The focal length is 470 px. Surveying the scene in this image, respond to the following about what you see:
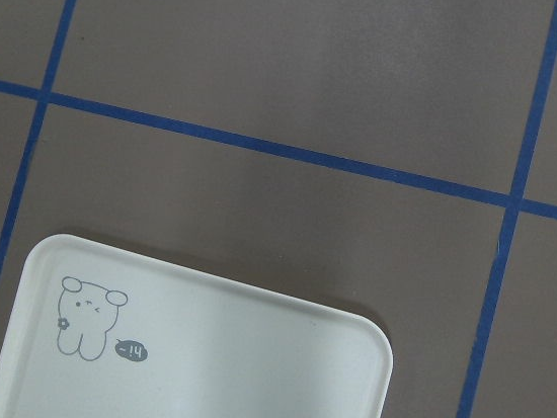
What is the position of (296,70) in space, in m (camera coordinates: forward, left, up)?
(0.388, -0.015, 0.115)

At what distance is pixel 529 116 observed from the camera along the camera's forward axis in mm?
365

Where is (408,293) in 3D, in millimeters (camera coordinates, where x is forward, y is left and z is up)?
(367, -102, -66)

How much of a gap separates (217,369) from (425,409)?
166 mm

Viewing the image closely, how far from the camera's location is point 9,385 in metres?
0.393

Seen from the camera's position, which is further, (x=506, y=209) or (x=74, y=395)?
(x=74, y=395)

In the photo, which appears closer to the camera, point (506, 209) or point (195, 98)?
point (506, 209)

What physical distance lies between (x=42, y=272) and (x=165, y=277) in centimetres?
10.7

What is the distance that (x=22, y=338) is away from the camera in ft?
1.293

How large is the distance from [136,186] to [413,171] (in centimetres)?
23.0

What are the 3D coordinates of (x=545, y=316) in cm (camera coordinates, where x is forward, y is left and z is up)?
(35.4, -20.3, -8.2)

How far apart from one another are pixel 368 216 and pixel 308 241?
0.171ft

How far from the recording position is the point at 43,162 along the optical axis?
1.337ft

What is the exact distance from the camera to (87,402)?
38.7 centimetres

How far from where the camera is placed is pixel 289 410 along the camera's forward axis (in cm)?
36.8

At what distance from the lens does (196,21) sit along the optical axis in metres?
0.400

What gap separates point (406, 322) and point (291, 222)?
12.0 centimetres

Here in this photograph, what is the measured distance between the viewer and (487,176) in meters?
0.366

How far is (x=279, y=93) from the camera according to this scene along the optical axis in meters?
0.388

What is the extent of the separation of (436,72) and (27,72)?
35.2cm
